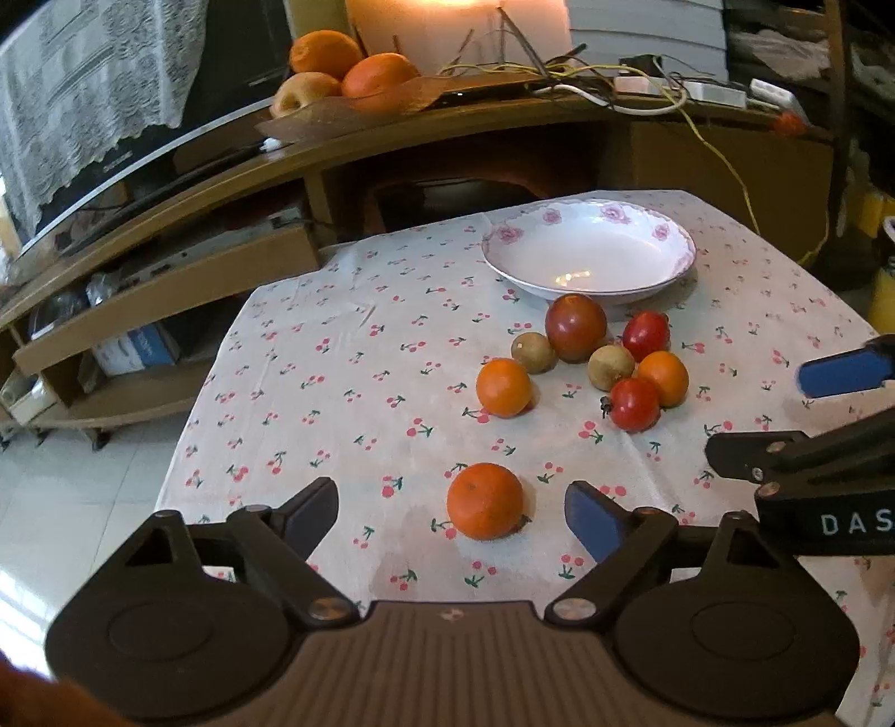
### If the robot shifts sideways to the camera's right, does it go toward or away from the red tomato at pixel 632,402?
toward

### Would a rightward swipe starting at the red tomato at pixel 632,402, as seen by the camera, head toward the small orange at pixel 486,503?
no

